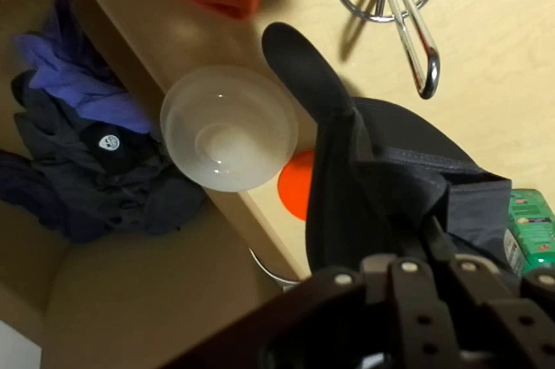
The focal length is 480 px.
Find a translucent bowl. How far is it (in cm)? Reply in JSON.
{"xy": [228, 129], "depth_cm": 66.7}
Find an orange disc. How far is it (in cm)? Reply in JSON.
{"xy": [296, 184], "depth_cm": 74.4}
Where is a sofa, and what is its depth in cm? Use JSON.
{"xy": [150, 317], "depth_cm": 101.5}
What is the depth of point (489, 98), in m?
0.68
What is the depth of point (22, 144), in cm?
106.3
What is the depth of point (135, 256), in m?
1.13
